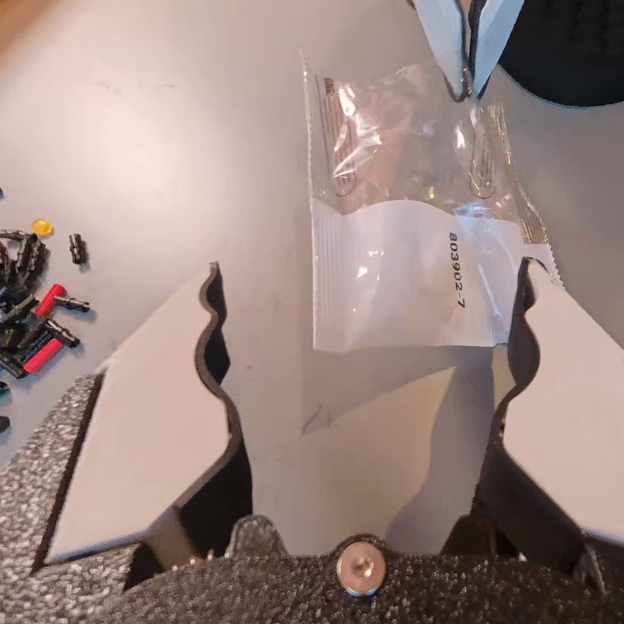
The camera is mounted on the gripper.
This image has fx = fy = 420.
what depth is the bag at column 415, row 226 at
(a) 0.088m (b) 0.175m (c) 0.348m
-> (b) 0.175m
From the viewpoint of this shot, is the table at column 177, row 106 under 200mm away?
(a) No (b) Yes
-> (a) No
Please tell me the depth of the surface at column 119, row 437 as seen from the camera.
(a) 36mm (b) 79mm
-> (b) 79mm
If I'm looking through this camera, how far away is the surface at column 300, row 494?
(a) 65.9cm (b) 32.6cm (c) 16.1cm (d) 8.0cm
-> (c) 16.1cm
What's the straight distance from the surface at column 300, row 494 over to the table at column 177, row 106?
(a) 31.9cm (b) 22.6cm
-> (b) 22.6cm
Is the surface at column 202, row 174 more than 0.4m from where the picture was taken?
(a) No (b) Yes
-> (a) No
